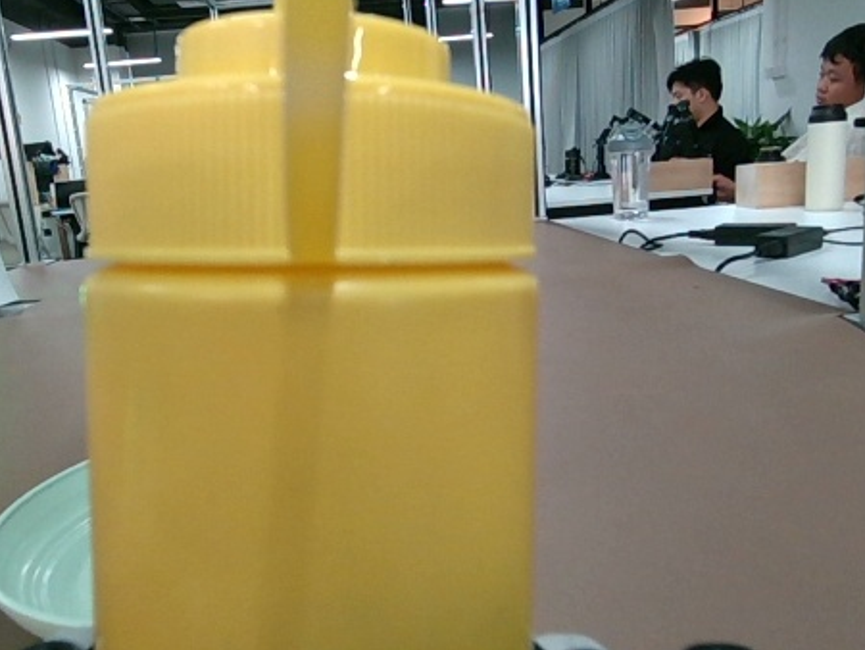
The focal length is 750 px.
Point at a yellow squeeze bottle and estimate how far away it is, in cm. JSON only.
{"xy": [310, 308], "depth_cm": 7.5}
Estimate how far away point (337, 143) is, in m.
0.075
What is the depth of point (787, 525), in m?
0.310
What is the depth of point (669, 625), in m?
0.252
